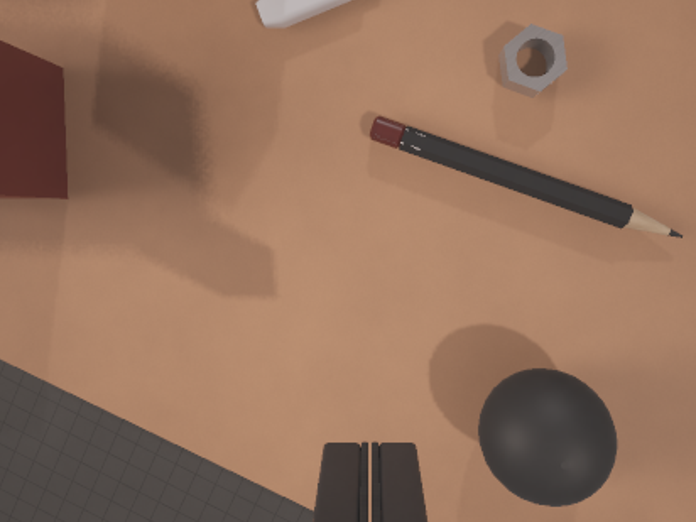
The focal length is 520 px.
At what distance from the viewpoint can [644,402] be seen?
18.7cm

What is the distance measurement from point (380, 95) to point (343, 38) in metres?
0.024

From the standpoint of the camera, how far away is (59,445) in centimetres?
21.5

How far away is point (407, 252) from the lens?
0.629ft

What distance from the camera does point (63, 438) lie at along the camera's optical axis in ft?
0.703

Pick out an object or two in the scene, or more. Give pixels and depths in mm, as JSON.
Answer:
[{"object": "ball", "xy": [548, 436], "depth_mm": 151}, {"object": "pencil", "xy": [514, 176], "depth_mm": 177}, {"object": "nut", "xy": [538, 43], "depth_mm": 175}]

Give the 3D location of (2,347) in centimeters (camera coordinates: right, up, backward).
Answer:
(-13.6, -3.4, -21.2)

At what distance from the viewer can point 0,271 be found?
0.209m

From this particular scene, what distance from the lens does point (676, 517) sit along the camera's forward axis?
0.621 feet

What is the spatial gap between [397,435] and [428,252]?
0.229 feet

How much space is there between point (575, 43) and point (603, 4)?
16 mm

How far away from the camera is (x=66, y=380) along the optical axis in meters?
0.210

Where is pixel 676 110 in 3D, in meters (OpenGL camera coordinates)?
(0.114, 0.052, -0.178)

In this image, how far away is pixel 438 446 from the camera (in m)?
0.196

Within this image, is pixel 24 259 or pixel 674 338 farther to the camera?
pixel 24 259

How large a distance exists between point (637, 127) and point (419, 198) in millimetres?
79
